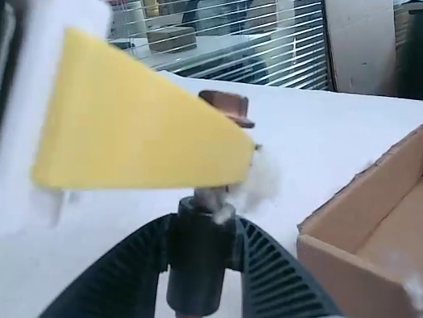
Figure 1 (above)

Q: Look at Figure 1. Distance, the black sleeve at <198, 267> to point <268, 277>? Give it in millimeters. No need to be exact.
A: 28 millimeters
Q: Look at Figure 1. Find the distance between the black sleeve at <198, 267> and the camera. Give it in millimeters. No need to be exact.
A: 114 millimeters
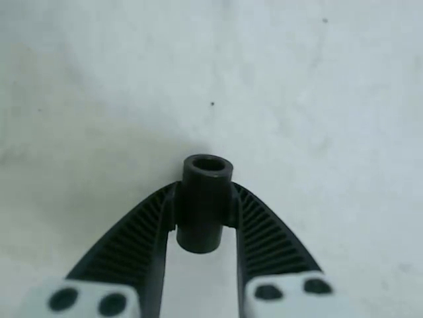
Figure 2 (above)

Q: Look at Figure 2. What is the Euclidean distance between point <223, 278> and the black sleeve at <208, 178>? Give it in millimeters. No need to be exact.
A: 63 millimeters
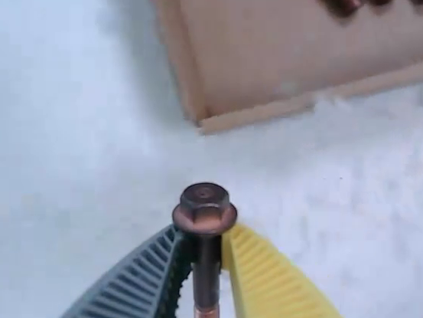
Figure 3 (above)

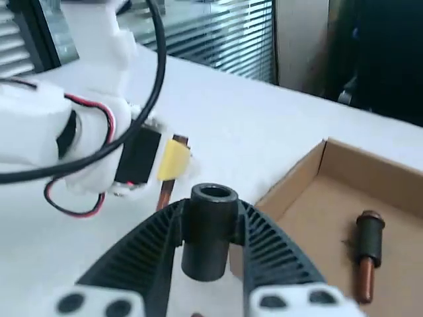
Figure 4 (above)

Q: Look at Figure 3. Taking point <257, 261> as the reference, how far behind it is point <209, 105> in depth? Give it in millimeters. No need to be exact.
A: 80 millimeters
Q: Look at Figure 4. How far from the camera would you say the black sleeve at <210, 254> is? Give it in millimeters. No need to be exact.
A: 116 millimeters
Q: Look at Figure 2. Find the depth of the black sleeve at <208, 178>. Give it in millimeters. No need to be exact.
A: 109 millimeters
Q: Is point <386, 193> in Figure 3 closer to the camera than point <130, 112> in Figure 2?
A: No
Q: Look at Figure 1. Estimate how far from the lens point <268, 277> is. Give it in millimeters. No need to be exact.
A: 94 millimeters
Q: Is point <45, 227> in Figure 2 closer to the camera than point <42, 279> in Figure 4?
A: Yes
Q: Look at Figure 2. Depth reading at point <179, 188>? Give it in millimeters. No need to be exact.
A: 122 millimeters
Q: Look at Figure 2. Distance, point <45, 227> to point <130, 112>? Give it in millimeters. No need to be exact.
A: 65 millimeters
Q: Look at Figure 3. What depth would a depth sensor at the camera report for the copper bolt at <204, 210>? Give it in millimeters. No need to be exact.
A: 115 millimeters
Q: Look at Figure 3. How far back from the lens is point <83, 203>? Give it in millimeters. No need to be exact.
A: 188 millimeters
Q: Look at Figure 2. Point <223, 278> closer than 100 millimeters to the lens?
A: No
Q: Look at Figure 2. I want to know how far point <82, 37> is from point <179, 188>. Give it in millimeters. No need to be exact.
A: 67 millimeters
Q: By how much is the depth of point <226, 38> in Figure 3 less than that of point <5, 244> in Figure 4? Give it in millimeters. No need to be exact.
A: 70 millimeters
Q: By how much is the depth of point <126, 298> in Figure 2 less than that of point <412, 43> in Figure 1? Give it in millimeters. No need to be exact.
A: 1377 millimeters
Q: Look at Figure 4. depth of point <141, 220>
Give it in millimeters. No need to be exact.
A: 269 millimeters
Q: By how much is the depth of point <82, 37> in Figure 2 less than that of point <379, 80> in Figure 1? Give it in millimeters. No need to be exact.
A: 1282 millimeters
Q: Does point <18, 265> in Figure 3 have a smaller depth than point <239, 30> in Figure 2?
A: No
